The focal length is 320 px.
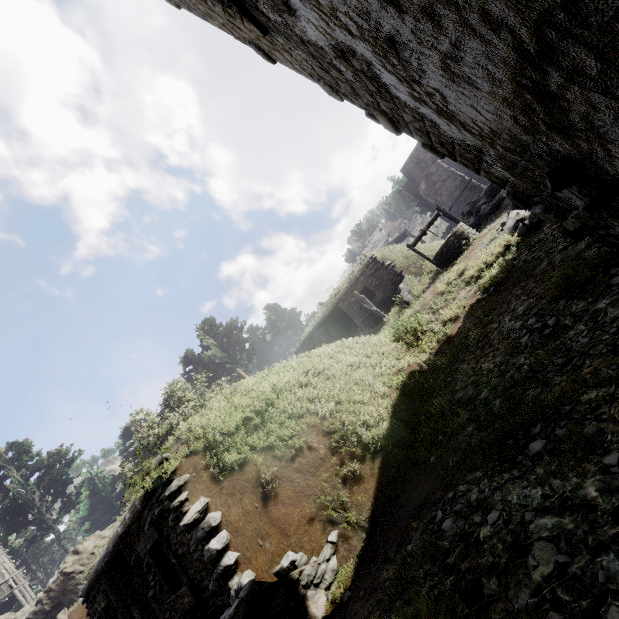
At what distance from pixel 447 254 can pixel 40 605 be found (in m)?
26.1

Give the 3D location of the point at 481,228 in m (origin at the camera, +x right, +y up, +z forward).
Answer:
(7.55, 3.54, 14.16)

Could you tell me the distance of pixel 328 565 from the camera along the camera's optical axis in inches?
170

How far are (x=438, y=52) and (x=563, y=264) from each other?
5.47 metres

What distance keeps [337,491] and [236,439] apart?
191cm

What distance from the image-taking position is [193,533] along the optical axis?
14.6 feet

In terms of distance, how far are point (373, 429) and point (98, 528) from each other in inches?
1790

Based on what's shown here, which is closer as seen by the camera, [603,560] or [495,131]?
[603,560]

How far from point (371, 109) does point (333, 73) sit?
106cm

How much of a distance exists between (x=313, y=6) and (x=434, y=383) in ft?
20.5

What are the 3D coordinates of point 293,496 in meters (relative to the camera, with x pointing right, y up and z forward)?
(-0.25, -2.94, 5.02)

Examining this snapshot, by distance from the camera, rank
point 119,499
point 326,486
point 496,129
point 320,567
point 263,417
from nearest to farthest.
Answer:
point 496,129 < point 320,567 < point 326,486 < point 263,417 < point 119,499

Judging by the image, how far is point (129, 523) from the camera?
6.07m

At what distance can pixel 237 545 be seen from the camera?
14.5 feet

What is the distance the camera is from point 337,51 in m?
3.48

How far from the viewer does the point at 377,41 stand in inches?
102

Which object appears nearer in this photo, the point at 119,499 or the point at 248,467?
the point at 248,467

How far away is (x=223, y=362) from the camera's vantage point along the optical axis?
37.6 metres

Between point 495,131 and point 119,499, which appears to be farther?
point 119,499

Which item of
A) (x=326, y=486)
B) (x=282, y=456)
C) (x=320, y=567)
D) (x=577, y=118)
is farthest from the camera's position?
(x=282, y=456)

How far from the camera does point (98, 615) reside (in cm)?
891

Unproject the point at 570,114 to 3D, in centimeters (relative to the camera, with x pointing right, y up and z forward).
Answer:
(156, 116, 193)

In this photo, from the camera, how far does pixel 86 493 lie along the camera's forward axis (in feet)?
119
